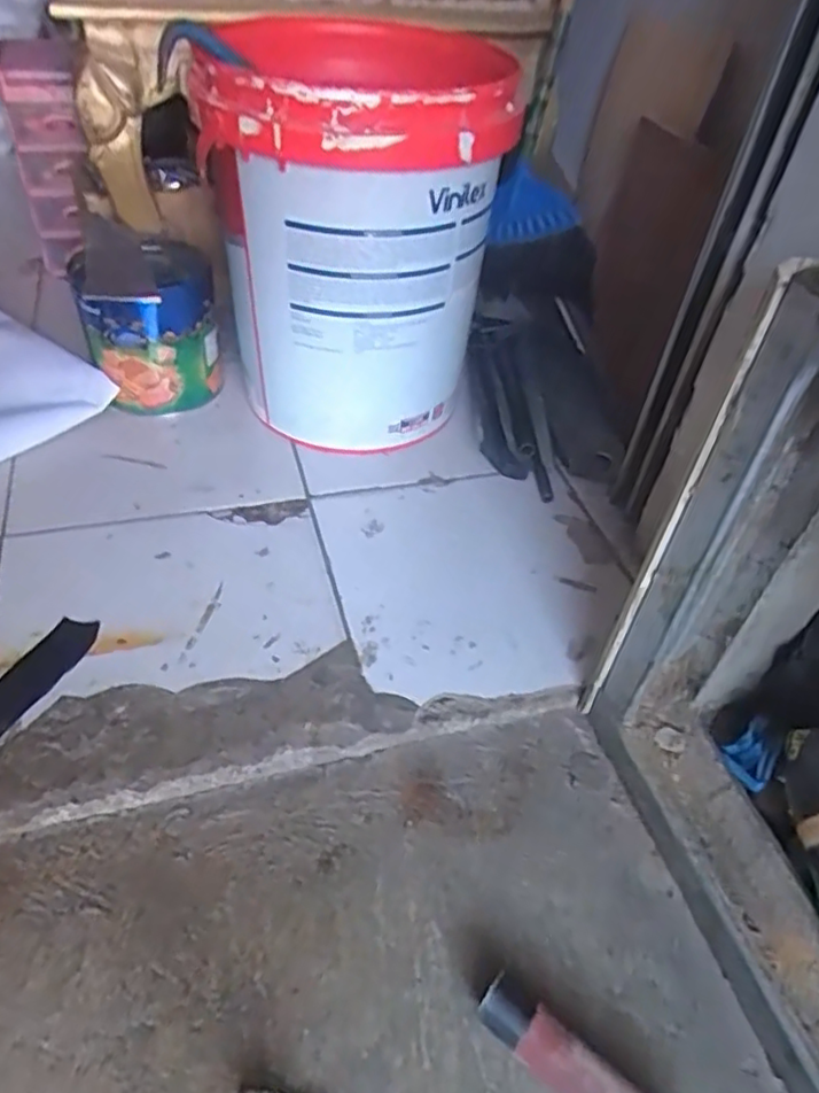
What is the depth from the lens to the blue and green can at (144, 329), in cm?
83.6
